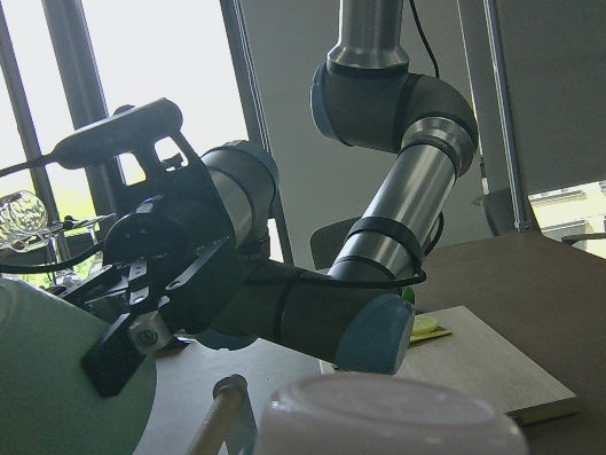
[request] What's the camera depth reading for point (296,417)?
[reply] 24.2 cm
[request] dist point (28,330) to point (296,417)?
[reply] 13.2 cm
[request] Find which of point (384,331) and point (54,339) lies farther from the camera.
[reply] Point (384,331)
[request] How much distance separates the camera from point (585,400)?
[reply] 51.2 cm
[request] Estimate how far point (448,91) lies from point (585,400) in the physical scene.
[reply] 37.1 cm
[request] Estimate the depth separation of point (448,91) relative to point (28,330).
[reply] 38.3 cm
